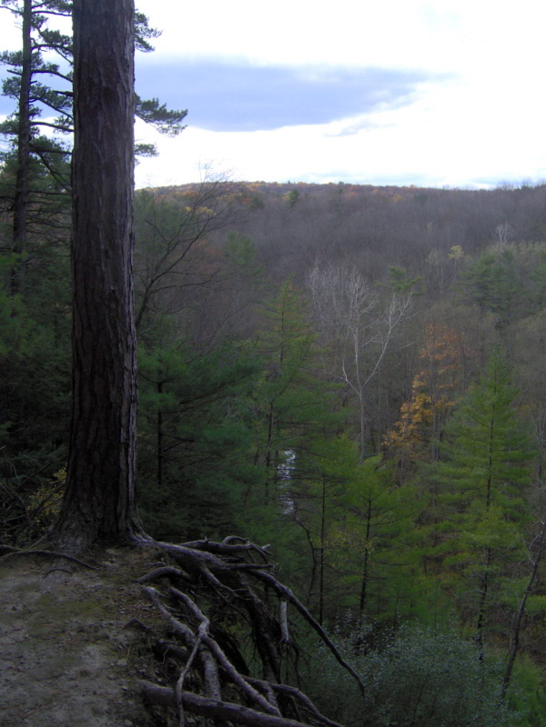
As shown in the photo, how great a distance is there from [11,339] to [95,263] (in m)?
5.09

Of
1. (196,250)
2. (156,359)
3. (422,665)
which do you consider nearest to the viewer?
(422,665)

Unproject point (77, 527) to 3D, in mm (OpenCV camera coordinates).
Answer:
(-1141, 961, 3381)

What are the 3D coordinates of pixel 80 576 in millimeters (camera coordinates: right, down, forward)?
(-1020, 1130, 3062)

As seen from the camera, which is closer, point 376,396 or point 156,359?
point 156,359

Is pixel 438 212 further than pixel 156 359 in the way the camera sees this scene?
Yes

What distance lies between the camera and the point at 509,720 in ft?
26.2

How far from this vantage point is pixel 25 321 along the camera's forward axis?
833 centimetres

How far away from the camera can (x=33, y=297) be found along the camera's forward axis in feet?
33.1

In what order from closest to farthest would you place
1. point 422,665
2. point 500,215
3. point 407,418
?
point 422,665
point 407,418
point 500,215

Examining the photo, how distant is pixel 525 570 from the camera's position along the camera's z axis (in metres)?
19.2

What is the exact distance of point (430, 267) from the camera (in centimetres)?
5450

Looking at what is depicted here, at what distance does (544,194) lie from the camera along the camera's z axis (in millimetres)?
78938

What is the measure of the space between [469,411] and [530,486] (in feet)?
20.9

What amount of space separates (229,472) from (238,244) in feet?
94.4

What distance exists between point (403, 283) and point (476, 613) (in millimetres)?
27865

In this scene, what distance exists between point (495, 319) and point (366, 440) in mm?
12877

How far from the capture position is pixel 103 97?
347 centimetres

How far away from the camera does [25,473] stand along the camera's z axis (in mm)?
7578

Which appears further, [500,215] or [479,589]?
[500,215]

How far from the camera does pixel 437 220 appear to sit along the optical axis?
235 feet

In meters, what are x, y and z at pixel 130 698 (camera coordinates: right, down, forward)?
(-0.55, 1.29, 2.22)

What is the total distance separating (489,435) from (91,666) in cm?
1921
